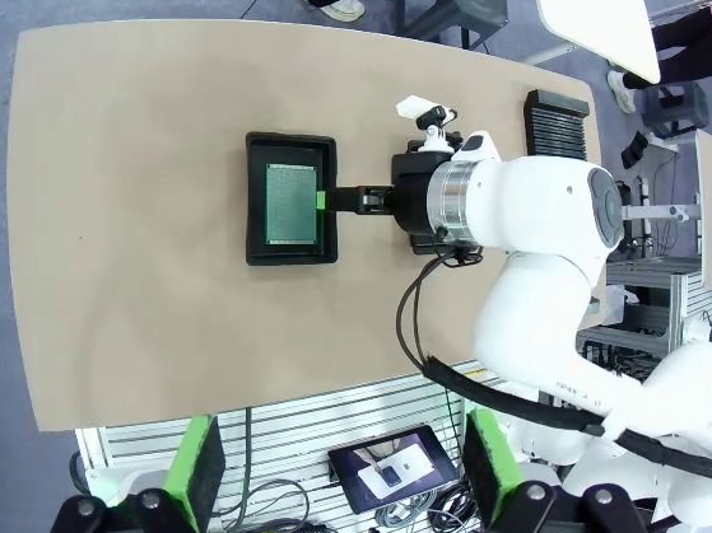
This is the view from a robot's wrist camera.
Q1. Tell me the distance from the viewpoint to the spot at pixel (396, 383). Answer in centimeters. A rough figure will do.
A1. about 94 cm

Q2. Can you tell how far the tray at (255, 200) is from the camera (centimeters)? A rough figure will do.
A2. about 65 cm

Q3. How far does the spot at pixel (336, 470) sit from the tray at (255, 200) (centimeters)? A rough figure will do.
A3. about 54 cm

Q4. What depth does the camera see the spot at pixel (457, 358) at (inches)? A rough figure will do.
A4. about 33 in

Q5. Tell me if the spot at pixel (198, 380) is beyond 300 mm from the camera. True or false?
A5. true

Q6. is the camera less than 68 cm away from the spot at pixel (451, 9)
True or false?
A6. false

